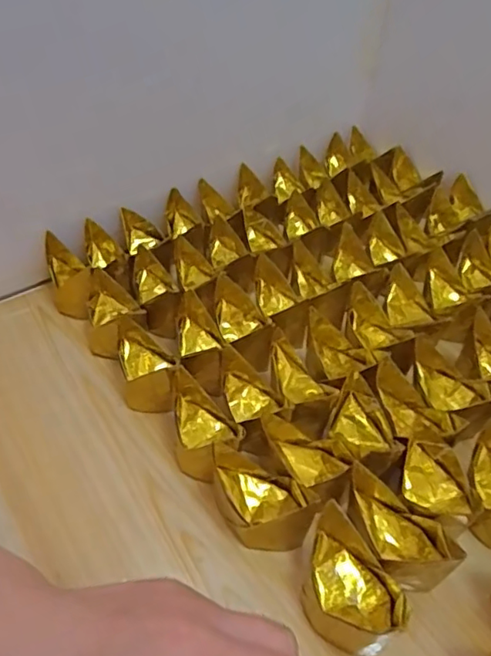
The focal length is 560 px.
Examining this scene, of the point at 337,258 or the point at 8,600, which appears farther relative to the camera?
the point at 337,258

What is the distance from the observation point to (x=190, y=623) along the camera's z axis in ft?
0.66

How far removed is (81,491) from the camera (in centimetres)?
29.9

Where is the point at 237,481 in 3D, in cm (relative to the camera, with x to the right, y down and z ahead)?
(-0.5, 7.7, 28.3)

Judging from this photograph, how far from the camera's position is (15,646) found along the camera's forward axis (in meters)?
0.20

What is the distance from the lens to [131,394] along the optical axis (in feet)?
1.08

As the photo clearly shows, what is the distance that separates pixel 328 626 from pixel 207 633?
7.3 centimetres

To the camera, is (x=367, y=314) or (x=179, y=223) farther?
(x=179, y=223)

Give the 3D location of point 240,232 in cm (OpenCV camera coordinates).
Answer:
(-0.4, -7.7, 45.8)

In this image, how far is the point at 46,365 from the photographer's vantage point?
0.37 meters

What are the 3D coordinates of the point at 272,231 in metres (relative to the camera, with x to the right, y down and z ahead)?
(0.021, -0.076, 0.448)

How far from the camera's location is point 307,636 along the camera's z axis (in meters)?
0.25

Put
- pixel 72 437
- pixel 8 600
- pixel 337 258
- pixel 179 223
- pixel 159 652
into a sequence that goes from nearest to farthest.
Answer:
pixel 159 652
pixel 8 600
pixel 72 437
pixel 337 258
pixel 179 223

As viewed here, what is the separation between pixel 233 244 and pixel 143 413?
0.16 metres

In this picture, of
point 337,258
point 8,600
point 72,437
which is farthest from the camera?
point 337,258

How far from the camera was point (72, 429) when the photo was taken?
0.33 meters

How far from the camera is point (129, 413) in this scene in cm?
34.5

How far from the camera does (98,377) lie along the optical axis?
1.202 ft

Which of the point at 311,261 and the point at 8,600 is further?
the point at 311,261

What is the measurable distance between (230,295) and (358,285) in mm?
84

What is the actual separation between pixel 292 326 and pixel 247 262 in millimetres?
59

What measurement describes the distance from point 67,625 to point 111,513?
0.293 feet

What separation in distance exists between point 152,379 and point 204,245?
0.15m
